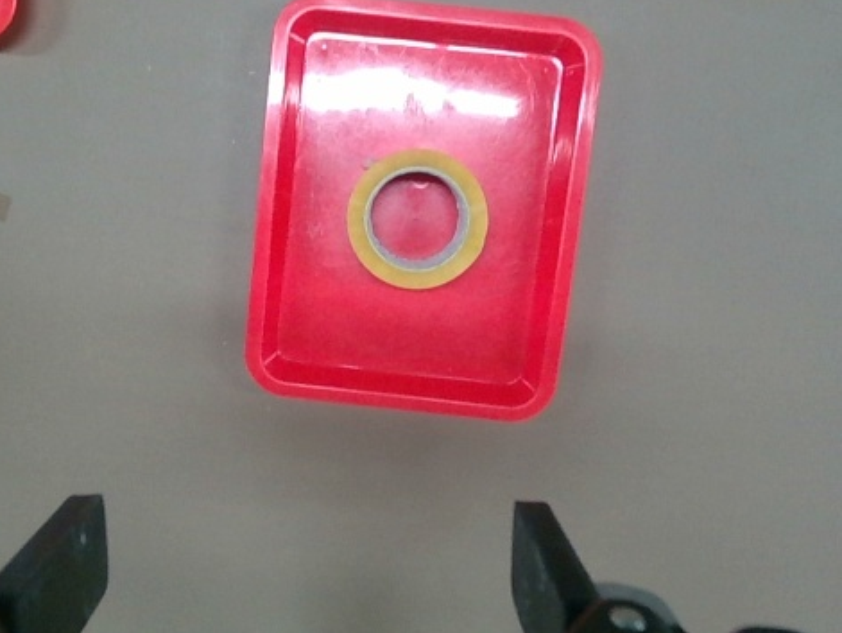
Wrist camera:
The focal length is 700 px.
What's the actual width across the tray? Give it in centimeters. about 26.4 cm
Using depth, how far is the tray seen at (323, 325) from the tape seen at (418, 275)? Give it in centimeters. about 10.4 cm
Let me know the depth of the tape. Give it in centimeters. about 56.3 cm
